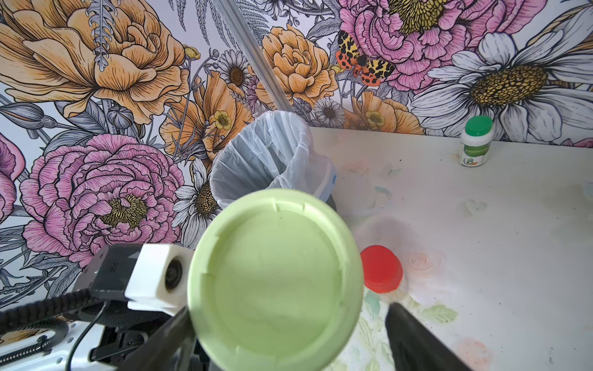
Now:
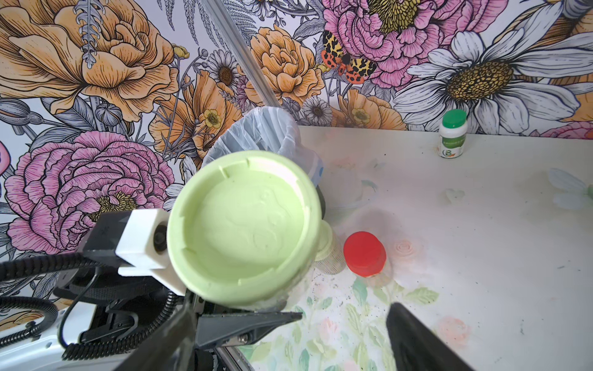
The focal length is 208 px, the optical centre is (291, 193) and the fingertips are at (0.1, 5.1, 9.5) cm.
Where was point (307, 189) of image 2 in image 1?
[345, 239]
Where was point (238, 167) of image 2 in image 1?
[265, 207]
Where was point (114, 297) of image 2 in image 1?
[124, 323]
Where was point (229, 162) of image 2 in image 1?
[255, 202]
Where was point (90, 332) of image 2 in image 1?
[100, 349]
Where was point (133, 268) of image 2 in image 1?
[143, 305]
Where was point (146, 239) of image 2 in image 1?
[157, 280]
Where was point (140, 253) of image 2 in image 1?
[150, 296]
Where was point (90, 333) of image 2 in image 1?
[100, 350]
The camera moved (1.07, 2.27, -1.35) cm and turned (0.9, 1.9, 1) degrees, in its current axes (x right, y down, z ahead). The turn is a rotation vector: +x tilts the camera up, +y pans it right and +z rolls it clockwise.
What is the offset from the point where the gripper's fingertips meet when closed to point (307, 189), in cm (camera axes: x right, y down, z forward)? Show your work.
Same point in image 1: (345, 239)
Lens distortion: small
With the camera's turn undone = (345, 239) rotated by (-0.9, -1.9, -1) degrees = (339, 241)
Shift in y = 241 − 189 = 52 px
Pixels from centre = 241 − 193 = 48 px
Depth = (focal length × move down − pixels from centre × move ahead) ÷ shift = (208 × 2.27 − 48 × (-1.35)) ÷ 52 = (472.16 − (-64.8)) ÷ 52 = 536.96 ÷ 52 = 10.3 cm
Right of the camera = (x − centre x) × depth ÷ focal length = (307 − 291) × 10.3 ÷ 208 = 0.8 cm
Down from the camera = (y − centre y) × depth ÷ focal length = (189 − 193) × 10.3 ÷ 208 = -0.2 cm
Offset = (right, down, depth) − fingertips = (0.8, -0.2, 10.3) − (0.1, 5.1, 9.5) = (0.7, -5.3, 0.8) cm
Between the fingers? no
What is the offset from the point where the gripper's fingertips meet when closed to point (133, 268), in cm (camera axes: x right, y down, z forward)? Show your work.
Same point in image 1: (143, 305)
Lens distortion: small
With the camera's turn undone = (143, 305) rotated by (-0.9, -1.9, -1) degrees = (133, 315)
Shift in y = 315 − 268 = 47 px
Pixels from centre = 315 − 193 = 122 px
Depth = (focal length × move down − pixels from centre × move ahead) ÷ shift = (208 × 2.27 − 122 × (-1.35)) ÷ 47 = (472.16 − (-164.7)) ÷ 47 = 636.86 ÷ 47 = 13.6 cm
Right of the camera ≈ -10.4 cm
Down from the camera ≈ 4.5 cm
Offset = (right, down, depth) − fingertips = (-10.4, 4.5, 13.6) − (0.1, 5.1, 9.5) = (-10.5, -0.6, 4.1) cm
Between the fingers? no
